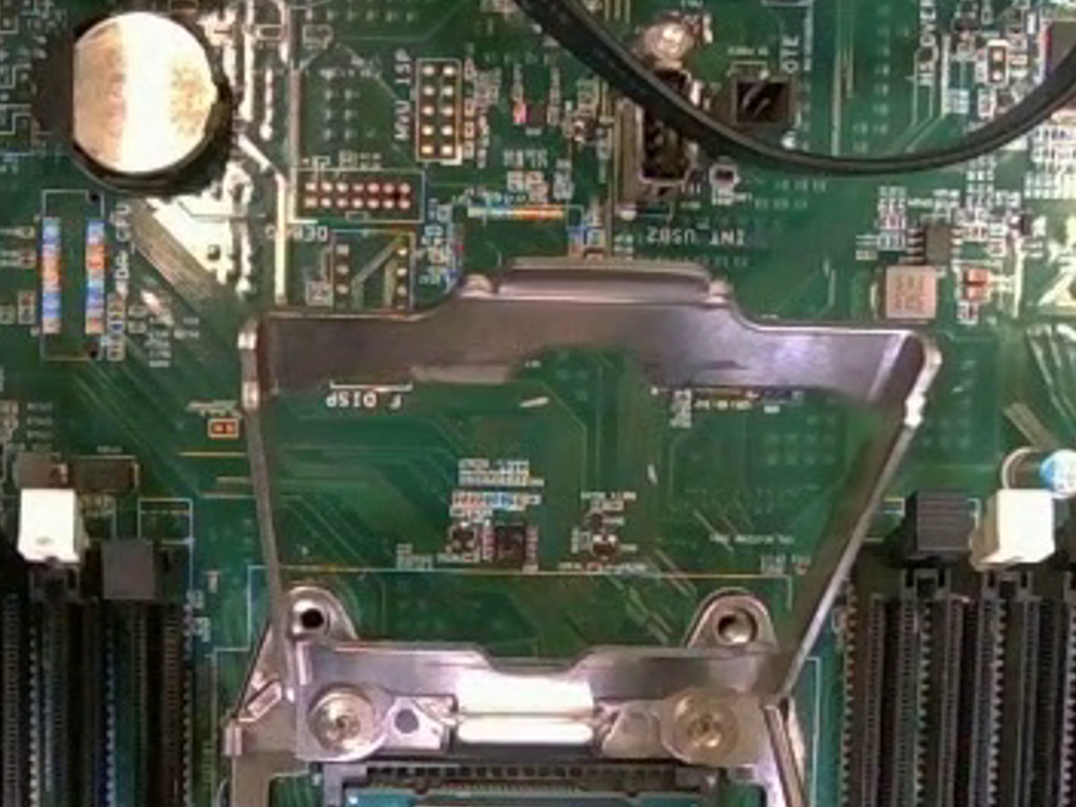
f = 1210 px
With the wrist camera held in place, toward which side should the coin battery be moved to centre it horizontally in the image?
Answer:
right
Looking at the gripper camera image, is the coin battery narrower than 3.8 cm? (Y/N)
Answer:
Y
